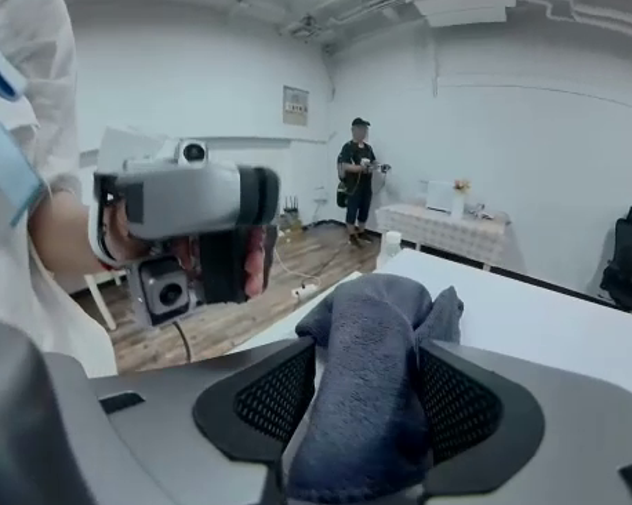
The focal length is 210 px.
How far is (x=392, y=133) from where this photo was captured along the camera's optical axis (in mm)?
2386

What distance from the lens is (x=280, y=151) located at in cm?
288.0

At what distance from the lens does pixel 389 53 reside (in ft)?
6.550

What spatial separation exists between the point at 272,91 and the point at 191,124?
1.160 metres

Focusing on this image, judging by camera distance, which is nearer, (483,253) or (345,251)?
(483,253)

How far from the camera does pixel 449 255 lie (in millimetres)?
2312

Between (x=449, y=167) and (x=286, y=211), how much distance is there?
7.538ft

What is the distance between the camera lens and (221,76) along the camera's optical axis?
201.4 cm

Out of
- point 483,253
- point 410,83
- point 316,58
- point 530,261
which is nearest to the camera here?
point 483,253

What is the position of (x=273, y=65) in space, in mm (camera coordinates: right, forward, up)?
(-702, 2286, 2504)

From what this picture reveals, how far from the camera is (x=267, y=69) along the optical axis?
2.263 meters

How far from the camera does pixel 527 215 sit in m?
1.450

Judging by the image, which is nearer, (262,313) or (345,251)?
(262,313)

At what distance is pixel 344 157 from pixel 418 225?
1.428 metres

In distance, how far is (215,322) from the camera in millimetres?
1626

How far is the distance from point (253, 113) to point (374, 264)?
247.0cm

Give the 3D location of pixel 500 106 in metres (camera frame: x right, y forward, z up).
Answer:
(1.828, 1.328, 1.529)

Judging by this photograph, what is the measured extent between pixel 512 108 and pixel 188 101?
3.515m

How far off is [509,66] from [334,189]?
2974 mm

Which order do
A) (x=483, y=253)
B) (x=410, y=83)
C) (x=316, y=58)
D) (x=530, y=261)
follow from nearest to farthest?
(x=483, y=253) < (x=530, y=261) < (x=410, y=83) < (x=316, y=58)

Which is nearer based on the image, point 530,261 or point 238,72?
point 530,261

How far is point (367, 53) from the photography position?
2217mm

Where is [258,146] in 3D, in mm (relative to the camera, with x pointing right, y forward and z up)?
(-822, 2678, 1410)
